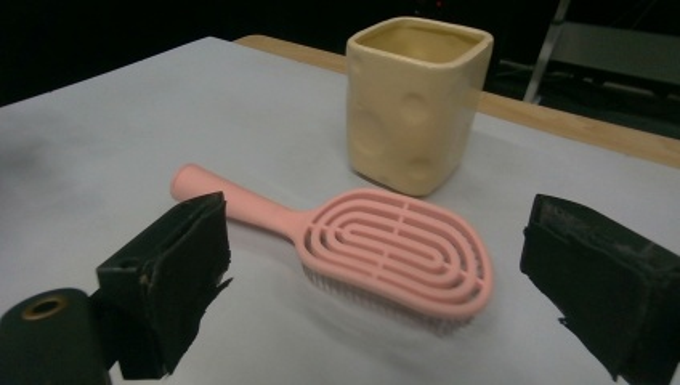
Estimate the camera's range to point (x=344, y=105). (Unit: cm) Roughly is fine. 40 cm
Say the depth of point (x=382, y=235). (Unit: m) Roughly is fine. 0.21 m
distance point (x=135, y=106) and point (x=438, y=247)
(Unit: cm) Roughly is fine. 38 cm
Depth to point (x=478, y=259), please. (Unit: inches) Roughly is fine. 8 in
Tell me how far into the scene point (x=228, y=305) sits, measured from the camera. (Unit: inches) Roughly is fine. 8 in
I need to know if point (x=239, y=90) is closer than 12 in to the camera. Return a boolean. False
